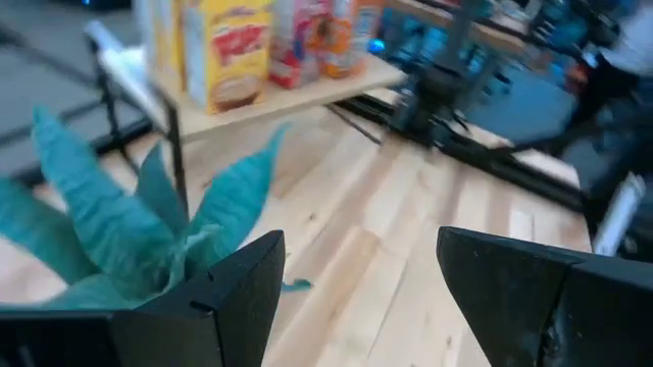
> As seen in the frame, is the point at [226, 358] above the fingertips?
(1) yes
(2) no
2
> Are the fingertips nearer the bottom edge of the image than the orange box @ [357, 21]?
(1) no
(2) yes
2
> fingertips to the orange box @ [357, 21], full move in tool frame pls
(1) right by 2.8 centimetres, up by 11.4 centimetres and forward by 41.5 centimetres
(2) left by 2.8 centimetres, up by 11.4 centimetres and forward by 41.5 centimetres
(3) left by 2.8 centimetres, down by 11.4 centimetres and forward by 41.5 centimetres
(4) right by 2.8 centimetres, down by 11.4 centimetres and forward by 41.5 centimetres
1
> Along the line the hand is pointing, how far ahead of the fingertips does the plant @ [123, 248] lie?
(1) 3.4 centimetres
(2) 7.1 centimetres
2
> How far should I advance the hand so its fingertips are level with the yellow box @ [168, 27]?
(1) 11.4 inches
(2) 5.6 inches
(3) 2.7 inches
1
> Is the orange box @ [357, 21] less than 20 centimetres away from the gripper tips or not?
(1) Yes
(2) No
2
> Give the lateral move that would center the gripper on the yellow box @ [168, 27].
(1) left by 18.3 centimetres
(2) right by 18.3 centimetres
1
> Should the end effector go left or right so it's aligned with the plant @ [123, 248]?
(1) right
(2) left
2
